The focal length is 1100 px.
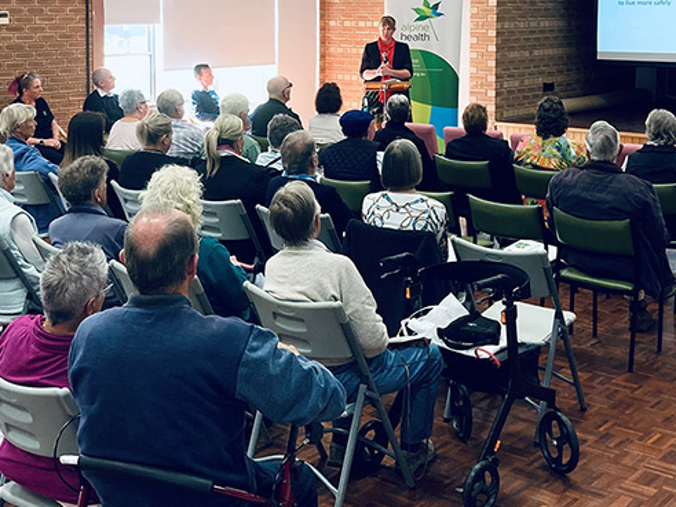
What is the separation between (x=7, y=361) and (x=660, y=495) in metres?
2.49

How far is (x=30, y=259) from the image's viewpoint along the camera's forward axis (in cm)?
502

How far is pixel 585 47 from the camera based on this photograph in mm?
13665

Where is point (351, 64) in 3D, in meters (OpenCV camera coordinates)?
(0.17, -2.30, 13.38)

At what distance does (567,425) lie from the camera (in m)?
4.32

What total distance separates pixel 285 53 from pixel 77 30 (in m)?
3.00

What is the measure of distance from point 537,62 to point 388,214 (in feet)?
27.4

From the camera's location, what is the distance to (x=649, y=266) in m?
5.49

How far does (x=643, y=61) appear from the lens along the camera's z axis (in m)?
12.3

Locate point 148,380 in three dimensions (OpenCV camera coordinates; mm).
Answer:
(-445, 298, 2604)

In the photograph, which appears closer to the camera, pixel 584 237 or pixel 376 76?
pixel 584 237

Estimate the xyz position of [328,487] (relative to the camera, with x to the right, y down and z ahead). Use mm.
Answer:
(-34, 842, 4007)

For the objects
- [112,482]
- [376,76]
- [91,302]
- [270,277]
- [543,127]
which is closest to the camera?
[112,482]

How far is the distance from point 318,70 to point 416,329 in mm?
9566

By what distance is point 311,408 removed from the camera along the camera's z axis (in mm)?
2802

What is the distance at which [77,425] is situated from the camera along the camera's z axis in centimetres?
303

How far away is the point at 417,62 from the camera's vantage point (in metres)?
12.5

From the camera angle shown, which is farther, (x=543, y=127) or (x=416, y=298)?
(x=543, y=127)

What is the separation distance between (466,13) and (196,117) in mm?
3453

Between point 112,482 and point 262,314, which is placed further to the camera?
point 262,314

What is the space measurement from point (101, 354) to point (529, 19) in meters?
10.7

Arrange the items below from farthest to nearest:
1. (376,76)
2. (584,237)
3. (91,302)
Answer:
1. (376,76)
2. (584,237)
3. (91,302)

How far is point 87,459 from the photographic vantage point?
2.63 m
